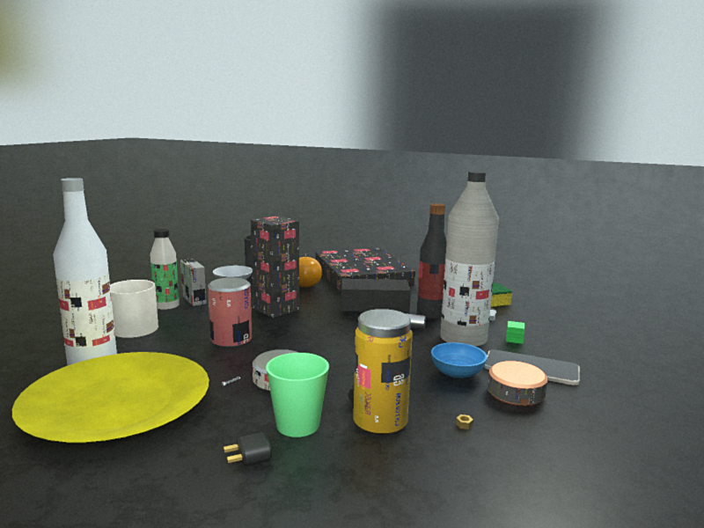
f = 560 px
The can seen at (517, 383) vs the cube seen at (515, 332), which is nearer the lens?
The can

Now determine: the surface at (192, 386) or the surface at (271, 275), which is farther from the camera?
The surface at (271, 275)

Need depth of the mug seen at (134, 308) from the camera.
1015mm

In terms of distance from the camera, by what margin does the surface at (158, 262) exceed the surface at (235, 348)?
150mm

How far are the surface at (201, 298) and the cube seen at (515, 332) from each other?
647mm

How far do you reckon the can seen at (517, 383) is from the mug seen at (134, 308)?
674mm

